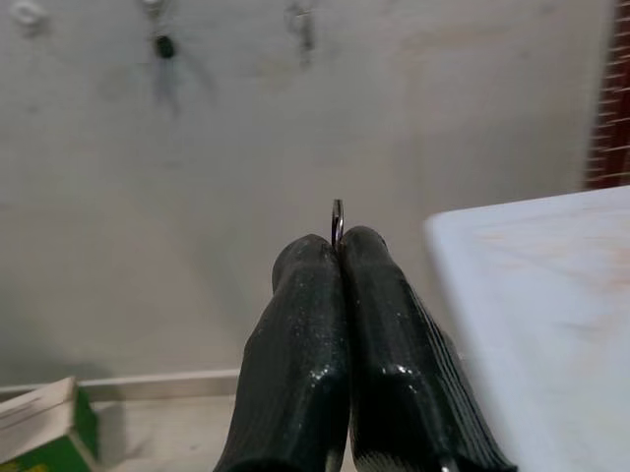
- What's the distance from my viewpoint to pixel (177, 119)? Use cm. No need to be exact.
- Pixel (177, 119) sits about 77 centimeters away.
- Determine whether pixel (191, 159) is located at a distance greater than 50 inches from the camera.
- No.
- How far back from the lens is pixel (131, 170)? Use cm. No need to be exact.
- 82 centimeters from the camera.
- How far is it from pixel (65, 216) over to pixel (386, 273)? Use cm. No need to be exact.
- 96 centimeters
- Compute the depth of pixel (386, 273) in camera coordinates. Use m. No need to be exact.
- Close to 0.07 meters.
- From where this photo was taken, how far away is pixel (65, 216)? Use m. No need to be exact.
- That's 0.87 meters.
